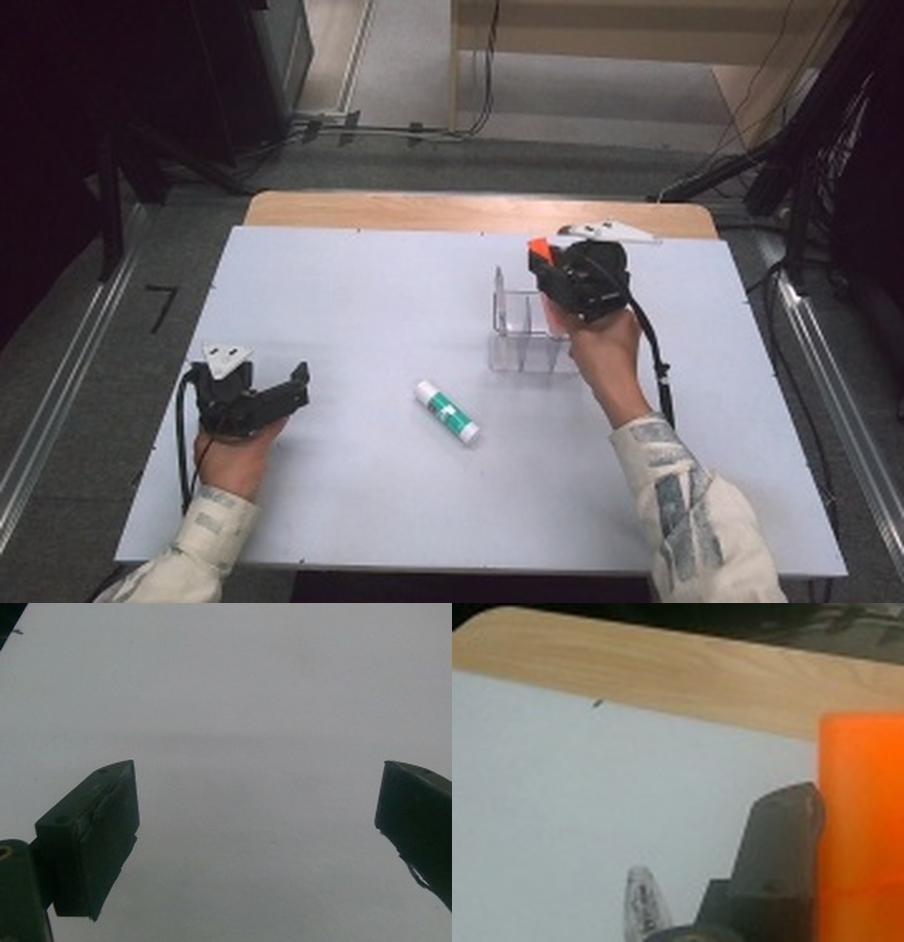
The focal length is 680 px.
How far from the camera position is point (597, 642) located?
52.8cm

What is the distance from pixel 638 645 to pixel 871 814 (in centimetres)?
43.3

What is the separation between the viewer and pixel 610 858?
0.335 m

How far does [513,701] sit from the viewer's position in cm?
45.5

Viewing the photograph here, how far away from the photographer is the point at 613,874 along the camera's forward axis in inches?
12.84

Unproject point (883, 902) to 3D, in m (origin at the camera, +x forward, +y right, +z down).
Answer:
(0.088, 0.027, 0.017)

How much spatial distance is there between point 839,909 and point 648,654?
42.1 centimetres

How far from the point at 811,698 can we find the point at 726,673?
0.066m

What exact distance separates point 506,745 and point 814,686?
0.182 meters

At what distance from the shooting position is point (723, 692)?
444 millimetres

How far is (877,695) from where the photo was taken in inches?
15.88

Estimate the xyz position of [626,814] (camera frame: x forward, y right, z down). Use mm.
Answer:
(354, -24, 22)

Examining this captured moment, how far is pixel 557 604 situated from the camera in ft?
5.163

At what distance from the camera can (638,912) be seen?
0.425 ft

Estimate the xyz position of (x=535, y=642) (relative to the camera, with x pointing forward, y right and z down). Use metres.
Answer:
(0.549, -0.098, -0.093)

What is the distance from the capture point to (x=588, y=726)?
41.6 centimetres

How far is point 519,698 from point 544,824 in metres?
0.118
